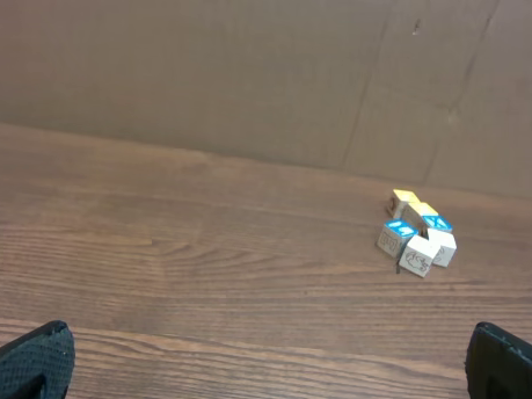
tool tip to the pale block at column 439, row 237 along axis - 30.1 centimeters.
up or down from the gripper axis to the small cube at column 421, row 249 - Down.
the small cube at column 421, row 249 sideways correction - 16.9 centimeters right.
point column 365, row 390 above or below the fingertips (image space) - Below.
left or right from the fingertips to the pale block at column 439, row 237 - Right.
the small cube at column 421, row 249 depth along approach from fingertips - 27.3 centimeters.
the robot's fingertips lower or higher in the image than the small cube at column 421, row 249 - Lower.
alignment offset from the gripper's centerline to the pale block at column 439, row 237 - 20.0 centimeters right; 14.4 centimeters down.
